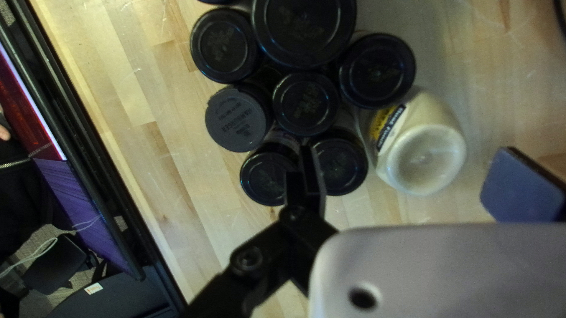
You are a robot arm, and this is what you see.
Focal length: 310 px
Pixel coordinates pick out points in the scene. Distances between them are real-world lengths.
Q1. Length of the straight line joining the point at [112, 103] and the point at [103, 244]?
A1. 212 millimeters

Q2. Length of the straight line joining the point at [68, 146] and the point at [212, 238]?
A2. 192 millimeters

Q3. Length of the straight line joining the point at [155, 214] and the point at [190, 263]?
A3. 81 millimeters

